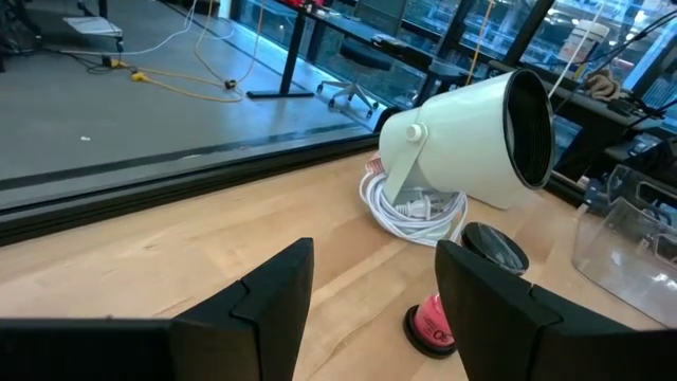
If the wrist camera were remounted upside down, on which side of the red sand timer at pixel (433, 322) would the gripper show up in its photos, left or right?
right
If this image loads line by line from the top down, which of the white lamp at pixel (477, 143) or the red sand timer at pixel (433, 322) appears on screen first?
the white lamp
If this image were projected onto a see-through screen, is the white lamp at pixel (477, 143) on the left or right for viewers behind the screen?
left
